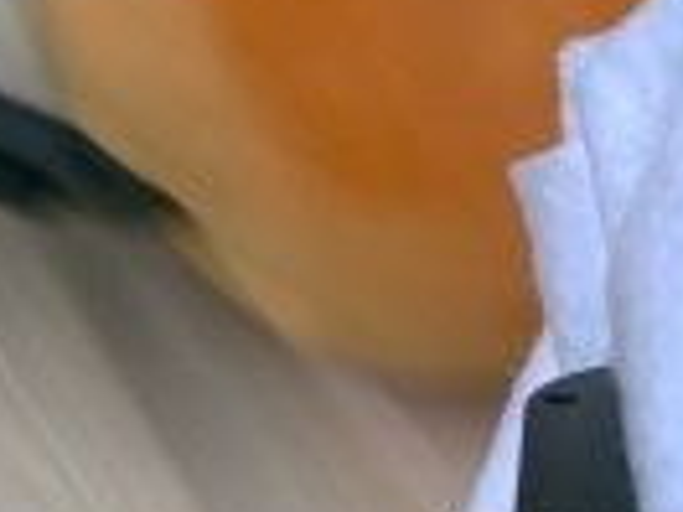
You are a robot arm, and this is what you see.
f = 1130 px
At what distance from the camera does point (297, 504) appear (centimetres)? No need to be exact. Depth: 22 cm.
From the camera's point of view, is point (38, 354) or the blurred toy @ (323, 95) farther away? I think point (38, 354).
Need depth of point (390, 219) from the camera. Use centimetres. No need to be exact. Its depth is about 17 cm.
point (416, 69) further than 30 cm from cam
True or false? false
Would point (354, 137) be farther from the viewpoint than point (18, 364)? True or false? false
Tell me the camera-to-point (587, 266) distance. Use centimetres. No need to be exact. It's 11 cm away.
